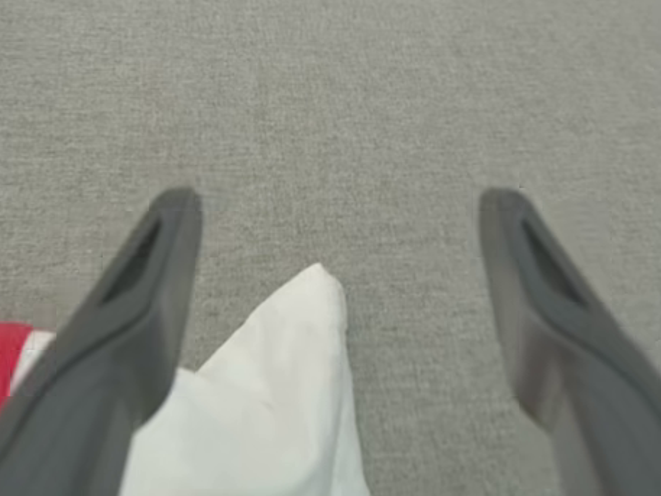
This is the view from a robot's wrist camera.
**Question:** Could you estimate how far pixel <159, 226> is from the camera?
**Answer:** About 9.8 centimetres.

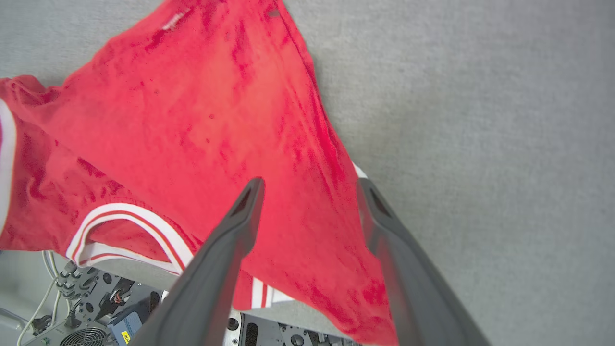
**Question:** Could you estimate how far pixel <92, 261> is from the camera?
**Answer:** About 23.9 centimetres.

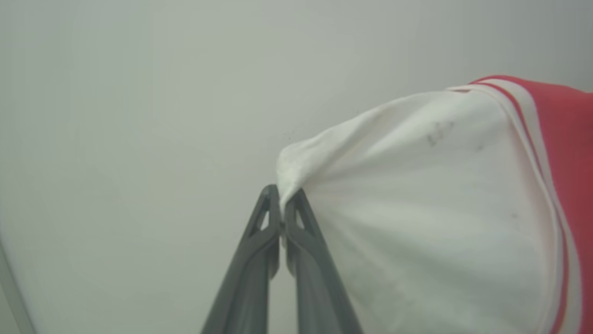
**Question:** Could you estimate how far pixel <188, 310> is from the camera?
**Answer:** About 59.0 centimetres.

